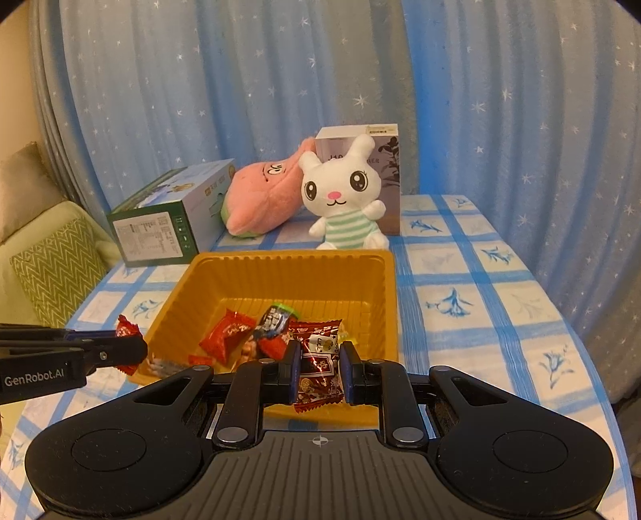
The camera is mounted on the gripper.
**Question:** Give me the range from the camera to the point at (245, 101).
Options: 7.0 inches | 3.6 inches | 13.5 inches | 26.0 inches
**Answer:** 26.0 inches

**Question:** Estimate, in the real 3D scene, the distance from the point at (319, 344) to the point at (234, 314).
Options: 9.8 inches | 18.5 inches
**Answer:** 9.8 inches

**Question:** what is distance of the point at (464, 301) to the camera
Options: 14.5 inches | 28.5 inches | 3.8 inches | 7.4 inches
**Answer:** 14.5 inches

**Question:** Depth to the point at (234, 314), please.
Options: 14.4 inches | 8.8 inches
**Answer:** 14.4 inches

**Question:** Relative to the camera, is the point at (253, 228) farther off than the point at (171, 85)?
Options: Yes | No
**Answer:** No

